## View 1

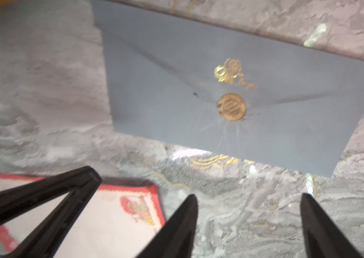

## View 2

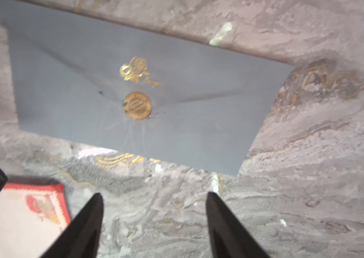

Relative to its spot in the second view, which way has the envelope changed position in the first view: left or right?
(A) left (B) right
(B) right
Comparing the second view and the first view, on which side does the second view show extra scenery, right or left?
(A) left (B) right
(B) right
